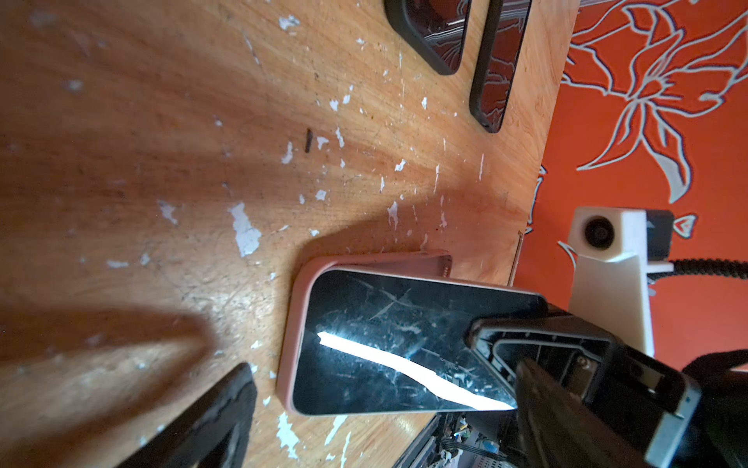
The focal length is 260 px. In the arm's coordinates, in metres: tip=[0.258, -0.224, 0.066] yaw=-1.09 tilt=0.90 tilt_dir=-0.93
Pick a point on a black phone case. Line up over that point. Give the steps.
Black phone case: at (489, 114)
Where the gripper would land: (306, 326)
Offset right in the image: about 0.215 m
Offset up in the image: about 0.088 m
Image right, in the arm's axes = (cos(yaw), sin(yaw)) = (cos(-1.09), sin(-1.09)) = (0.462, -0.887)
Image up, in the arm's axes = (-sin(yaw), cos(yaw)) = (0.887, 0.462)
Move = offset right * image right + offset up * image up = 0.215 * (0.462, -0.887) + 0.088 * (0.887, 0.462) = (0.177, -0.150) m
Target = tip + move = (0.258, -0.224) + (0.177, -0.150) = (0.435, -0.374) m
Length of the move = sqrt(0.177^2 + (-0.150)^2) = 0.232 m
Lined up before moving (within 0.02 m)? 0.232 >= 0.02, so no
